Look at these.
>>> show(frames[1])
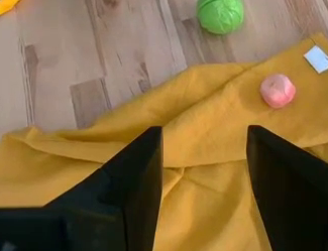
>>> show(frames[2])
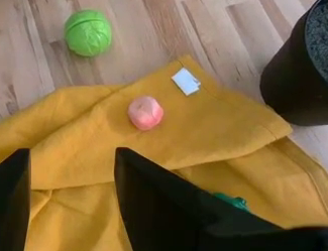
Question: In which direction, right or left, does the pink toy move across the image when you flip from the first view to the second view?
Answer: Left.

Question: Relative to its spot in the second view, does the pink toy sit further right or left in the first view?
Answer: Right.

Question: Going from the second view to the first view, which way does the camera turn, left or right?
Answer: Left.

